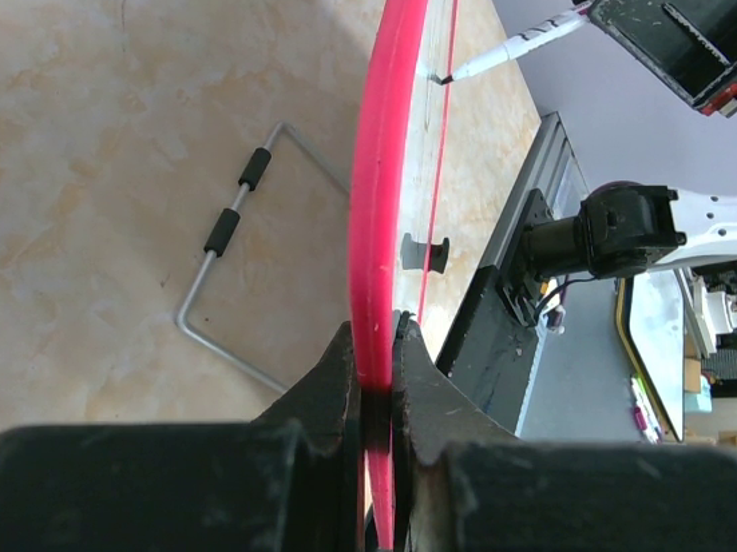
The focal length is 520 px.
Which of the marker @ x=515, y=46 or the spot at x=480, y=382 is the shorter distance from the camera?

the marker @ x=515, y=46

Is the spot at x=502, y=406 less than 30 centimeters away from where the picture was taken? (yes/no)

no

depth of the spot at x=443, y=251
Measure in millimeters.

446 millimeters

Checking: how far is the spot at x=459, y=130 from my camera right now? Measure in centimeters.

53.5 centimeters

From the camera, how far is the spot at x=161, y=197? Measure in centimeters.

25.8 centimeters

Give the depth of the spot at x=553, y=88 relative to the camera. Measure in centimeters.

77.4 centimeters

